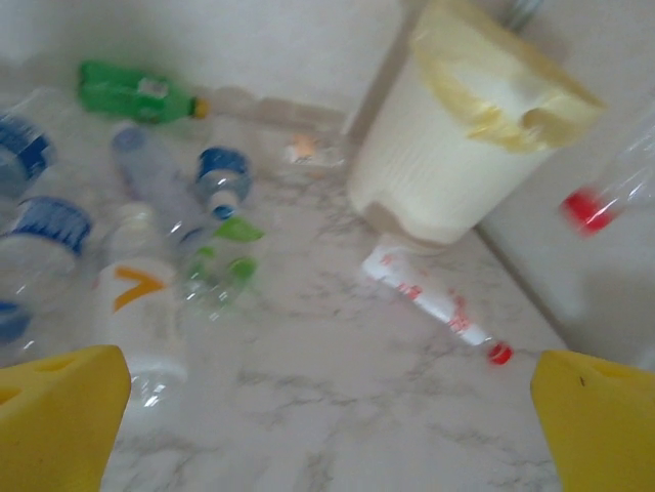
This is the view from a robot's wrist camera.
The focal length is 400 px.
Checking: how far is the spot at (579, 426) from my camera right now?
Around 0.079 m.

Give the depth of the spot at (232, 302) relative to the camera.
That's 0.420 m.

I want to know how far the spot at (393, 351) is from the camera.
I'd estimate 0.478 m.

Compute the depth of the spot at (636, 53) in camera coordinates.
It's roughly 0.624 m from the lens.

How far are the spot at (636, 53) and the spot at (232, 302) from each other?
0.716 m or so.

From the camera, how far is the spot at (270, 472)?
The camera is 0.325 m from the spot at (270, 472).

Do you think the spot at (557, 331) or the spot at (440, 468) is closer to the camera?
Going with the spot at (440, 468).

